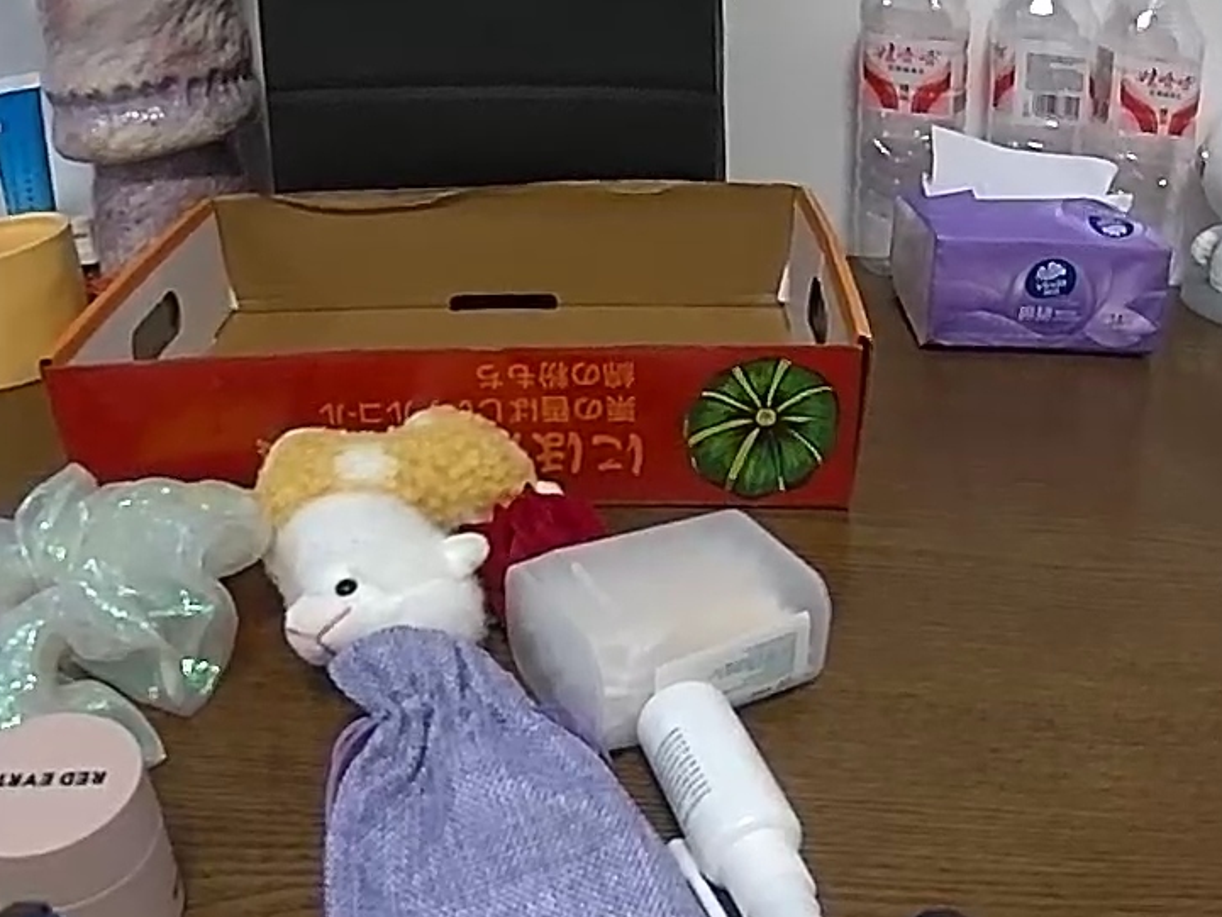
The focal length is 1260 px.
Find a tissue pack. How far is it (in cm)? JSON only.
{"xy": [980, 272], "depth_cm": 59.5}
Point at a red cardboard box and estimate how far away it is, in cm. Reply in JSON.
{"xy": [482, 311], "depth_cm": 68.8}
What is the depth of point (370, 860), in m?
0.339
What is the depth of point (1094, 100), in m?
0.629
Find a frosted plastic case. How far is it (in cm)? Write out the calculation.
Location: (717, 600)
Endpoints: (517, 669), (825, 585)
Apparent size = √((825 - 517)² + (669 - 585)²) = 319 px
Physical size ≈ 9.9 cm
Depth = focal length · physical size / apparent size = 1260 · 9.9 / 319 = 39.1 cm
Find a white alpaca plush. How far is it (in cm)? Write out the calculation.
Location: (360, 563)
Endpoints: (277, 587), (486, 555)
Apparent size = √((486 - 277)² + (587 - 555)²) = 211 px
Physical size ≈ 6.8 cm
Depth = focal length · physical size / apparent size = 1260 · 6.8 / 211 = 40.6 cm
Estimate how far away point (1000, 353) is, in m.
0.616
